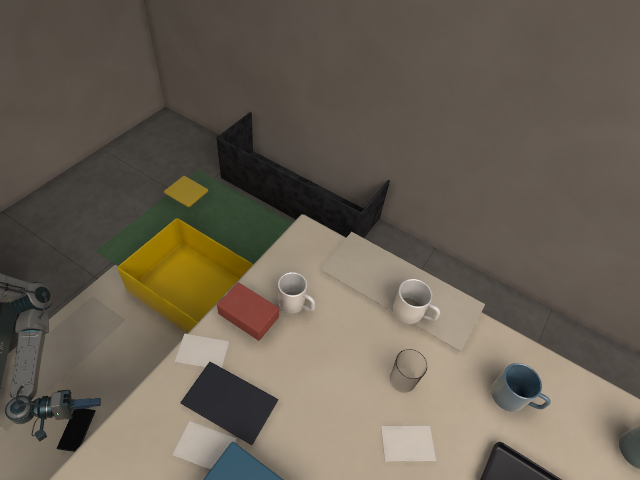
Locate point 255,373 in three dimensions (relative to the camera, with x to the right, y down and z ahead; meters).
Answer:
(-0.161, 0.334, 1.184)

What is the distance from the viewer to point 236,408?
1120mm

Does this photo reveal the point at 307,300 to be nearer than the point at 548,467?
No

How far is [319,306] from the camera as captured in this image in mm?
1320

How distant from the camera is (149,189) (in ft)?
8.169

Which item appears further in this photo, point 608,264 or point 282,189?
point 282,189

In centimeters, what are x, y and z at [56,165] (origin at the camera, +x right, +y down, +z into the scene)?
(-136.9, -38.7, 246.3)

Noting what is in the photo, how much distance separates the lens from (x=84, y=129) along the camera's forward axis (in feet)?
8.215

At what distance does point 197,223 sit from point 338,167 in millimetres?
764

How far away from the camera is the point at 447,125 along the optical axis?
6.262ft

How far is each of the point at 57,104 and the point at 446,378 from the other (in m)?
2.180

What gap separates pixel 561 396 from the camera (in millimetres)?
1212

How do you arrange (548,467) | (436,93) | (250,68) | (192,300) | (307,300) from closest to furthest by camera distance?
(548,467) → (307,300) → (436,93) → (192,300) → (250,68)

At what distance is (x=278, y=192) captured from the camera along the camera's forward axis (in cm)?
236.9

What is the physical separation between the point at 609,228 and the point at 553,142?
0.413 metres

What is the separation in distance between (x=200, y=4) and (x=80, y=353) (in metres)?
1.647

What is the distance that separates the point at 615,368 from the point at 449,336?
1.243 m

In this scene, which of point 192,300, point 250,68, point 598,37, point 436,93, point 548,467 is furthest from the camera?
point 250,68

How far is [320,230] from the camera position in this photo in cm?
149.4

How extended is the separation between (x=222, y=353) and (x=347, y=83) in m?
1.334

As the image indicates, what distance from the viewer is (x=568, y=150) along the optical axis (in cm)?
169.8

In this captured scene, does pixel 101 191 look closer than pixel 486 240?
No

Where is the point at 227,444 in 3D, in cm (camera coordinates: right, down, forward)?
(-20.9, 46.2, 107.0)
